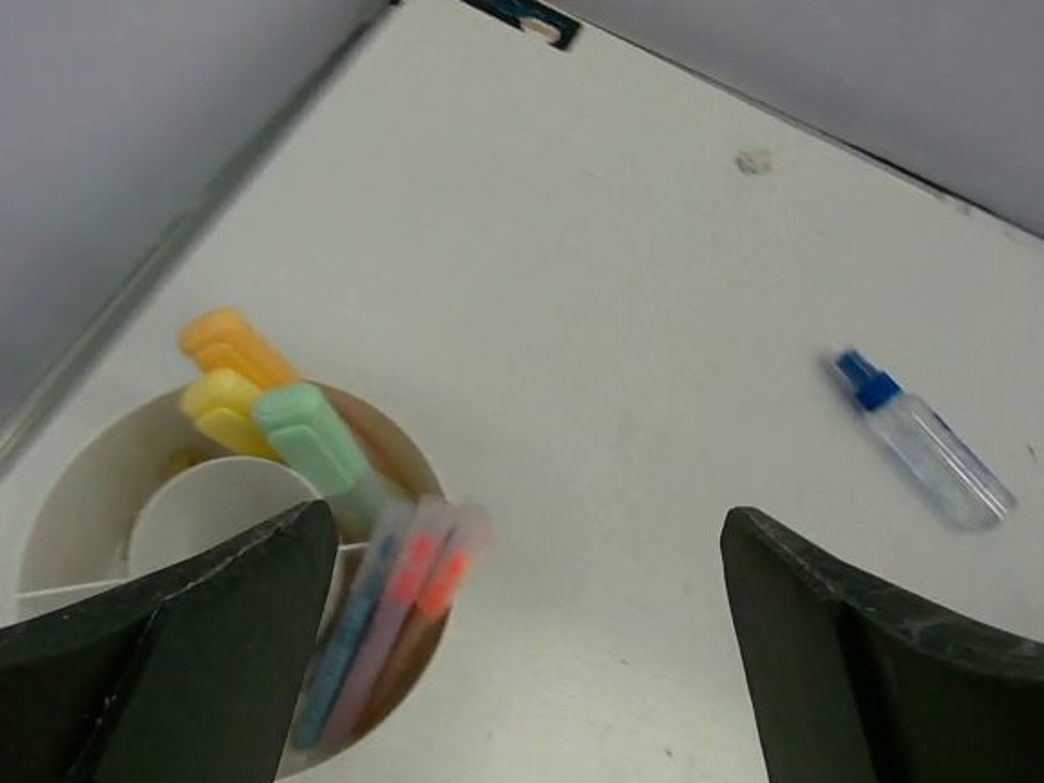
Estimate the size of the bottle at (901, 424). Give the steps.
Real span: about 12.9 cm
Endpoints: (838, 357), (994, 523)
Span in the image = sqrt((994 - 838)^2 + (523 - 357)^2) = 228 px
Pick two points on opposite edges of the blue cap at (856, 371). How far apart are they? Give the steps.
Real span: about 3.9 cm
Endpoints: (840, 355), (887, 402)
Span in the image = sqrt((887 - 840)^2 + (402 - 355)^2) = 66 px
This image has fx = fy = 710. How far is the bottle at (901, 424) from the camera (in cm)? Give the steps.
Distance from the camera = focal length * real span / span in the image = 710 * 12.9 / 228 = 40.2 cm
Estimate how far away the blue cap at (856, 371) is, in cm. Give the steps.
Distance from the camera = focal length * real span / span in the image = 710 * 3.9 / 66 = 42.0 cm
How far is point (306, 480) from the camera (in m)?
0.238
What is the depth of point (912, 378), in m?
0.456
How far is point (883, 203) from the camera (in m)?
0.506
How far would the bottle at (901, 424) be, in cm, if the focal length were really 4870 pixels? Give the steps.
Distance from the camera = focal length * real span / span in the image = 4870 * 12.9 / 228 = 275.5 cm
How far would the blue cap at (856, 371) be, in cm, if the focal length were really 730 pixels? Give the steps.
Distance from the camera = focal length * real span / span in the image = 730 * 3.9 / 66 = 43.1 cm
